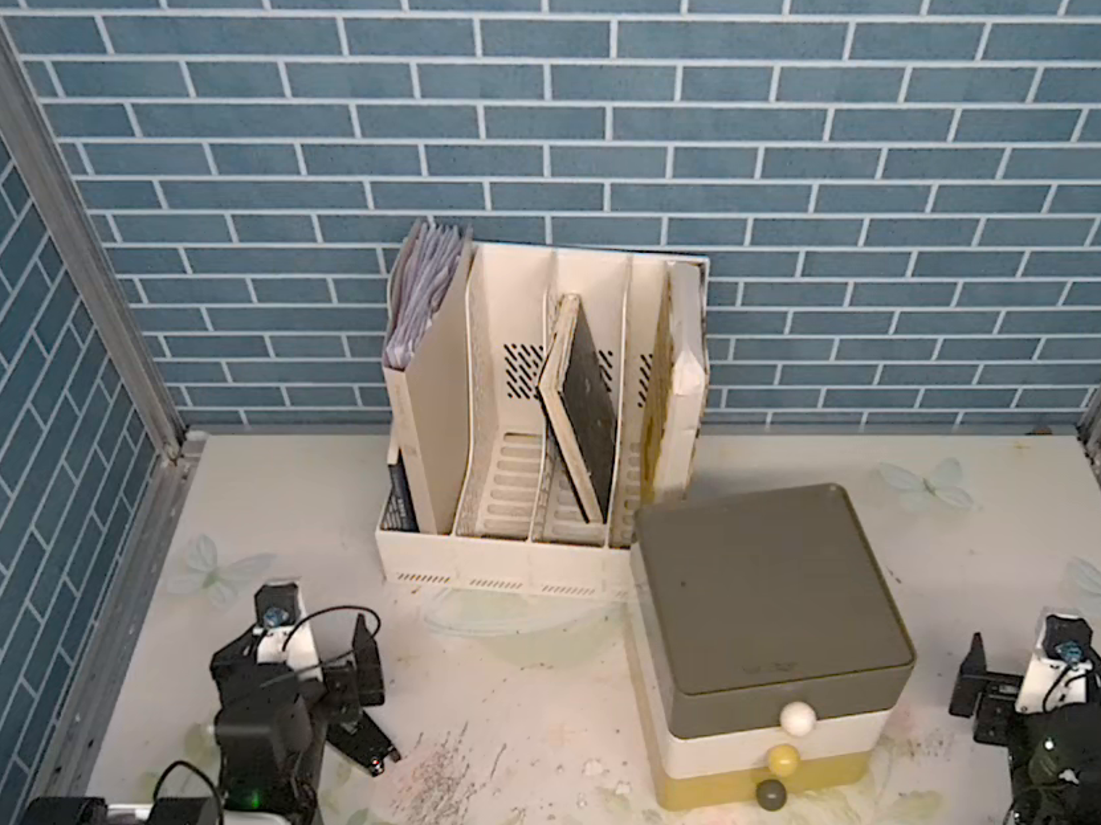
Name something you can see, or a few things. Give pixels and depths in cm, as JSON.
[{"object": "purple paper folder", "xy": [435, 253], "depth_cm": 97.5}]
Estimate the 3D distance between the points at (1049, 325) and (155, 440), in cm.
111.0
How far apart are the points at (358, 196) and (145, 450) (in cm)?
46.4
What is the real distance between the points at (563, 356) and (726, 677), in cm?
40.3
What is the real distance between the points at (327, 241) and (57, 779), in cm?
62.6
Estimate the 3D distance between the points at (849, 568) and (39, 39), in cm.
87.5
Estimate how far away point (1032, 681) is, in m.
0.817
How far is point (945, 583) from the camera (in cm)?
110.4
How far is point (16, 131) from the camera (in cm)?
93.6
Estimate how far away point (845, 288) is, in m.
1.114
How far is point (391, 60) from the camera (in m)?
0.912
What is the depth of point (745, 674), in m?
0.776
